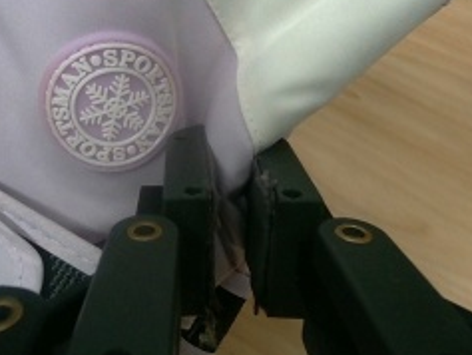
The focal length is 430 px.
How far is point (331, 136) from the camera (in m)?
0.27
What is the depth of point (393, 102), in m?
0.28
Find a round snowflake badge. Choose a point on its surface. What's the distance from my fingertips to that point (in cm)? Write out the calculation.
Where the fingertips would meet: at (214, 178), depth: about 11.2 cm
Round snowflake badge: at (112, 92), depth: about 8.9 cm
Forward = object depth - fingertip depth = 8.9 - 11.2 = -2.3 cm
Right of the fingertips: about -2.3 cm
Down from the fingertips: about -1.9 cm
Distance = sqrt(forward^2 + right^2 + down^2) = sqrt((-2.3)^2 + (-2.3)^2 + (-1.9)^2) = 3.8 cm
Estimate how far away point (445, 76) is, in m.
0.29
